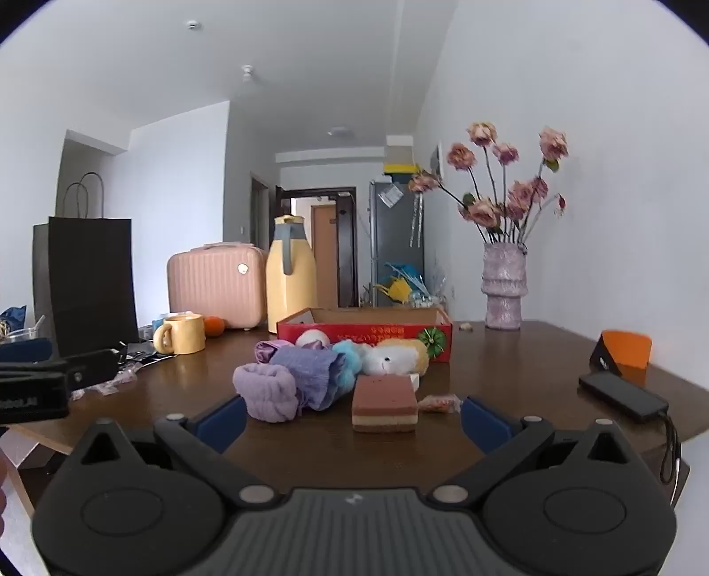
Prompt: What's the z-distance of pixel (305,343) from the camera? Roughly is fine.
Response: Approx. 23 inches.

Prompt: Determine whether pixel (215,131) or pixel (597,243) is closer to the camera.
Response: Pixel (597,243).

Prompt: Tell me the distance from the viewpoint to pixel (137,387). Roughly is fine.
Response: Approx. 18 inches.

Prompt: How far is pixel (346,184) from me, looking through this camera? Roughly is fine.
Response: Approx. 194 inches.

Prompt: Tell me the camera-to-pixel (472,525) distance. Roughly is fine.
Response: Approx. 2 inches.

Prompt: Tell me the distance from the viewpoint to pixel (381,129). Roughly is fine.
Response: Approx. 151 inches.

